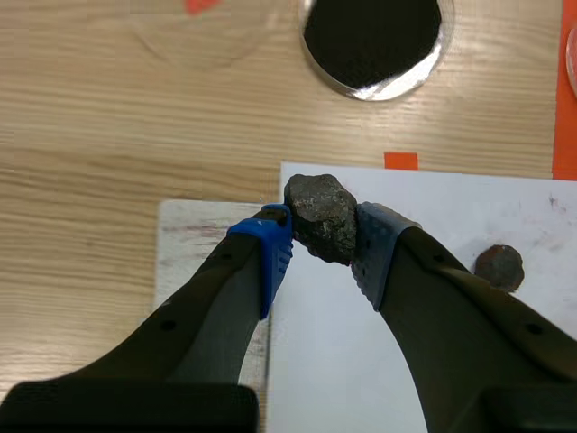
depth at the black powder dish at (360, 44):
20.1 cm
